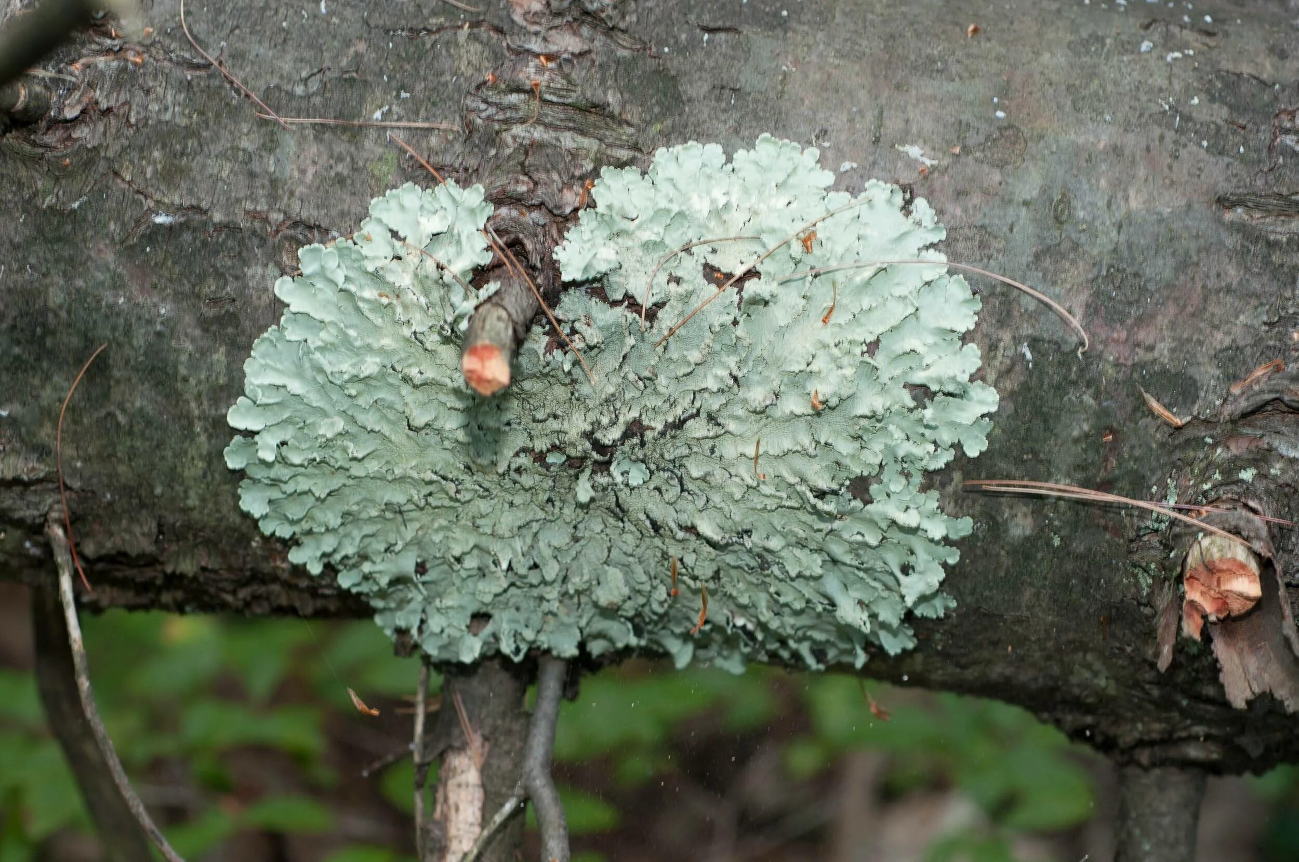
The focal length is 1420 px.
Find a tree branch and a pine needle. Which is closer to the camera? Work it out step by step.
Tree branch: at (496, 335), depth ≈ 25.3 cm
Pine needle: at (964, 268), depth ≈ 30.6 cm
Comparison: 25.3 < 30.6
Closer: tree branch
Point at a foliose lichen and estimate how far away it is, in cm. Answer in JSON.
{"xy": [632, 438], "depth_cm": 31.8}
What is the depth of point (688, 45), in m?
0.309
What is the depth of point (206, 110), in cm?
30.3
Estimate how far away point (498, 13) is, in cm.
30.7
